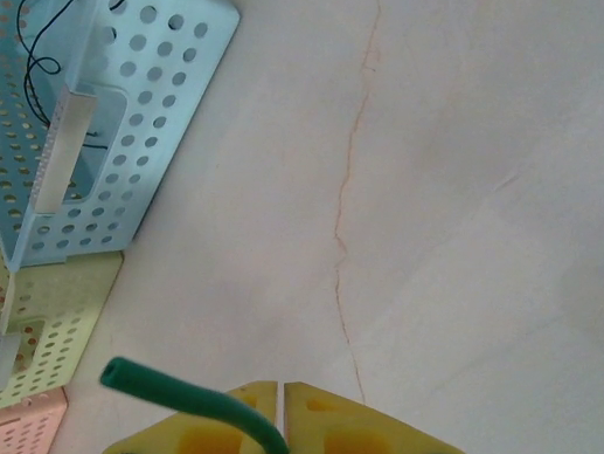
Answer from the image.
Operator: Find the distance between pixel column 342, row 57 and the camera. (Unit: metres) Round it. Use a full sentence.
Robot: Pixel column 342, row 57 appears at a camera distance of 0.21 metres.
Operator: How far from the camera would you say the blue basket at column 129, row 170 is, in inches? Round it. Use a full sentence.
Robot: Along the camera's viewing axis, the blue basket at column 129, row 170 is 11 inches out.
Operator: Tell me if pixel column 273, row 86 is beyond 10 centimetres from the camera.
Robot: Yes
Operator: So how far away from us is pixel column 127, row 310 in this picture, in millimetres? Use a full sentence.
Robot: Pixel column 127, row 310 has a depth from the camera of 355 millimetres.
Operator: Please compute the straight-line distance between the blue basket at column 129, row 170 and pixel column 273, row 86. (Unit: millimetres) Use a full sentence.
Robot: The estimated distance from pixel column 273, row 86 to the blue basket at column 129, row 170 is 108 millimetres.
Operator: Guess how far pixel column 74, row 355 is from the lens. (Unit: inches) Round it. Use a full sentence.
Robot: From the lens, pixel column 74, row 355 is about 16 inches away.
